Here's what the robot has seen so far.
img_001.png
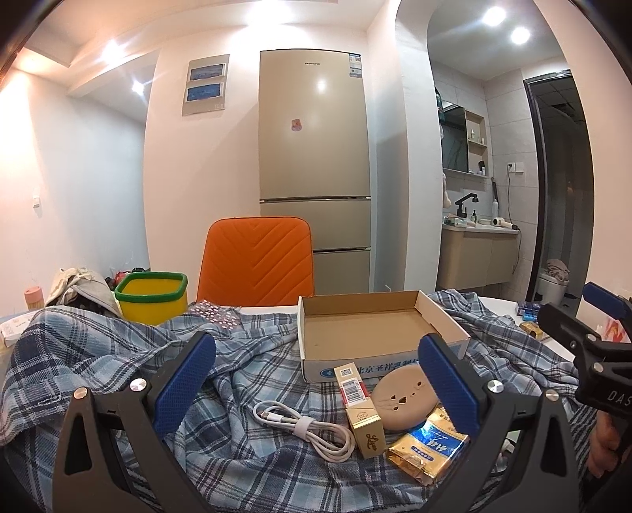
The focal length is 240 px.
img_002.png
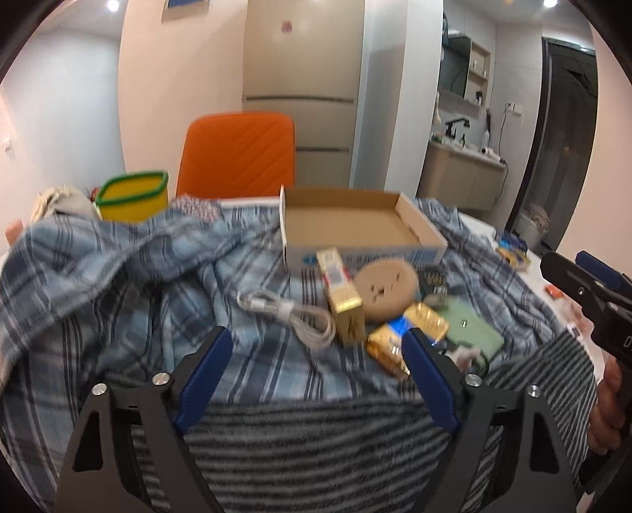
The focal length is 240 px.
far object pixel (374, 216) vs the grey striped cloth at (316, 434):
pixel (374, 216)
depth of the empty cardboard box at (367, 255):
310mm
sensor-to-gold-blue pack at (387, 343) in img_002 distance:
209mm
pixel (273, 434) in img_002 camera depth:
123mm
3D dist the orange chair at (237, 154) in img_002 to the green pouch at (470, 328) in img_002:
675mm
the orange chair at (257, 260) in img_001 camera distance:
699mm
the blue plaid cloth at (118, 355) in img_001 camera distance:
137mm
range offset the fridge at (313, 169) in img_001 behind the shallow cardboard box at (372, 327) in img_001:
632mm
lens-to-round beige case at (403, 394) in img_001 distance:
213mm
